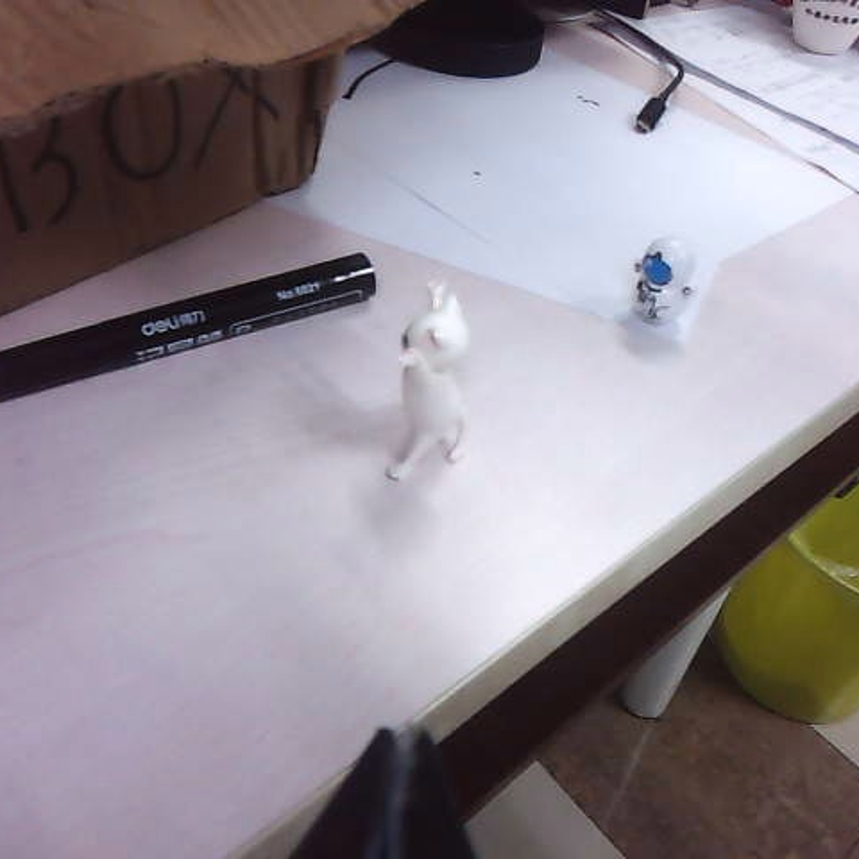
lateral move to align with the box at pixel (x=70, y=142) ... 13.5 centimetres left.
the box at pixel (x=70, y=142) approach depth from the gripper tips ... 22.7 centimetres.
